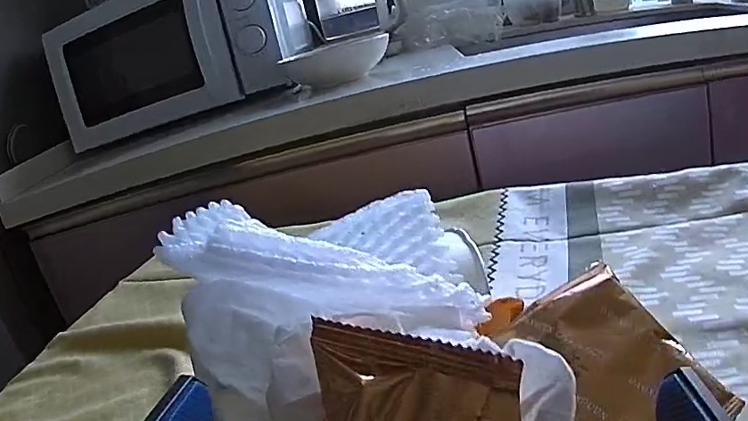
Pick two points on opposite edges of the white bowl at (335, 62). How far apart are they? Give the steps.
Real span ≈ 16.1 cm
Edges: (288, 79), (387, 46)
Span in pixels = √((387 - 288)² + (79 - 46)²) = 104 px
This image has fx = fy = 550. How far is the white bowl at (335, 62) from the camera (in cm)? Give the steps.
Distance = focal length · real span / span in pixels = 550 · 16.1 / 104 = 85.1 cm
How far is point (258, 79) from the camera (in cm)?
85.0
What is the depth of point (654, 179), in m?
0.40
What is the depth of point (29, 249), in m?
0.77
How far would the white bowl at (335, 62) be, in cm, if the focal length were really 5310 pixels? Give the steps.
Distance = focal length · real span / span in pixels = 5310 · 16.1 / 104 = 822.0 cm
